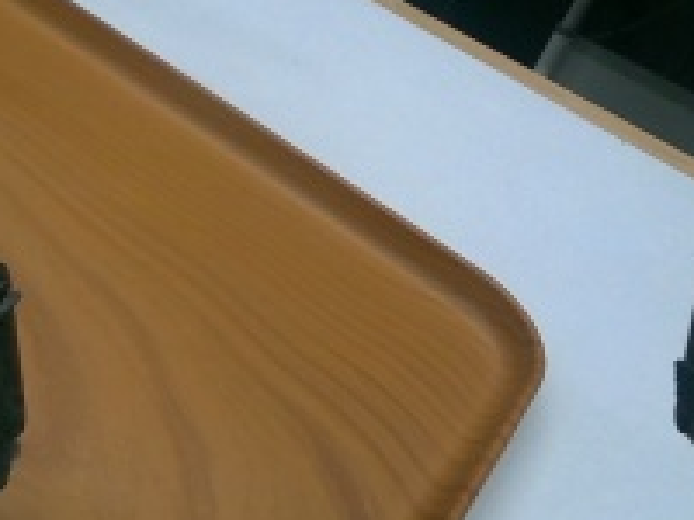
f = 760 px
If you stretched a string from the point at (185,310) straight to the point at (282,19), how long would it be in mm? 246 mm
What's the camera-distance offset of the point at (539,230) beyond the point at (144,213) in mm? 93 mm
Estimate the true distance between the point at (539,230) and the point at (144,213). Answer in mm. 169 mm
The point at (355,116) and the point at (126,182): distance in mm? 136 mm
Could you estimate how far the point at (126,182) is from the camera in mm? 234 mm
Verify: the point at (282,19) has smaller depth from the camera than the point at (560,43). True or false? True
